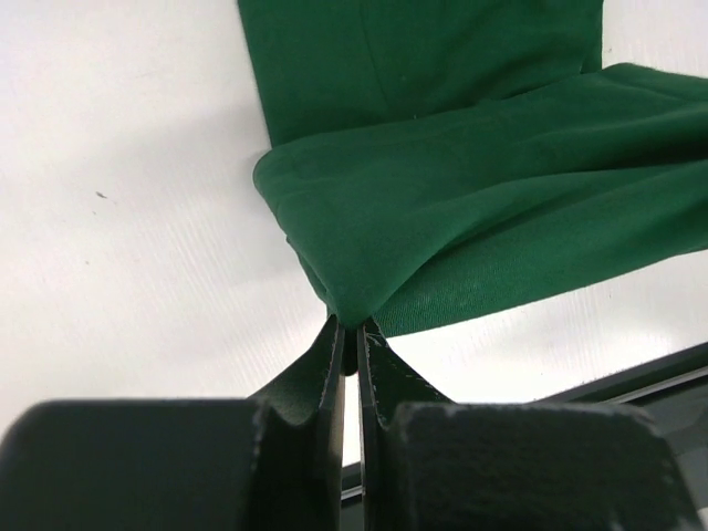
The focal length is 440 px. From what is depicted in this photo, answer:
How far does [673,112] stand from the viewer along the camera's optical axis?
0.735 feet

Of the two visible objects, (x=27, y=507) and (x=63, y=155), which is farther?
(x=63, y=155)

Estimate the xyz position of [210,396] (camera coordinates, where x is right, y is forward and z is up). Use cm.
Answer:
(-11.2, 34.3, -8.9)

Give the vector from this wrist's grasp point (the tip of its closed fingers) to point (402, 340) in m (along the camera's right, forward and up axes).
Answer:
(0.043, 0.196, -0.028)

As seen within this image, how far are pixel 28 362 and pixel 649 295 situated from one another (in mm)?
501

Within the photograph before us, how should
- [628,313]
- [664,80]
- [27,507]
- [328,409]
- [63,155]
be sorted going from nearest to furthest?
1. [27,507]
2. [328,409]
3. [664,80]
4. [63,155]
5. [628,313]

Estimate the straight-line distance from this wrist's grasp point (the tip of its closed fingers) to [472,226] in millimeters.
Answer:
77

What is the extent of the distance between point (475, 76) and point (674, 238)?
0.514 feet

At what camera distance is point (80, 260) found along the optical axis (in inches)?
12.21

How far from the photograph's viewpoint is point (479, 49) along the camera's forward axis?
0.273 metres

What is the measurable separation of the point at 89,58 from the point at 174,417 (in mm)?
336

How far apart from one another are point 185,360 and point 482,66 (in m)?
0.302

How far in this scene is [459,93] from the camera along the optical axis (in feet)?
0.921

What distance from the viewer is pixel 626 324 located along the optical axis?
1.177 ft

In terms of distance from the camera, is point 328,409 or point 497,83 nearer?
point 328,409

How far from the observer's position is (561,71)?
0.279m

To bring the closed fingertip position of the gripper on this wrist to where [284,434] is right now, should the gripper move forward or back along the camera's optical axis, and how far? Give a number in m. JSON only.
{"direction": "back", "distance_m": 0.110}

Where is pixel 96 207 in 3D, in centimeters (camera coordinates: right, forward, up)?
(-18.0, 30.3, 5.6)

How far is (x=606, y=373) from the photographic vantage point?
36.9cm

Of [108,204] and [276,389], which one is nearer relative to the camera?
[276,389]

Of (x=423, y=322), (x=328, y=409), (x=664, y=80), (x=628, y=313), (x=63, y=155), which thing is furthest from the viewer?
(x=628, y=313)

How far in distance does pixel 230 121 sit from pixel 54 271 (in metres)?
0.169

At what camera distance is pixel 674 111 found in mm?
226

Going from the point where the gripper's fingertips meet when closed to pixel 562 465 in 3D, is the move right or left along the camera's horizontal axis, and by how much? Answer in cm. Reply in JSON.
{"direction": "right", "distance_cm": 1.6}

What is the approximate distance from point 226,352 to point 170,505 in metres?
0.322

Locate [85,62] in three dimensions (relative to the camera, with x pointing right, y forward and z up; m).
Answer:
(-0.176, 0.280, 0.149)

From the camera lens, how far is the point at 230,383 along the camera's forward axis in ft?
1.124
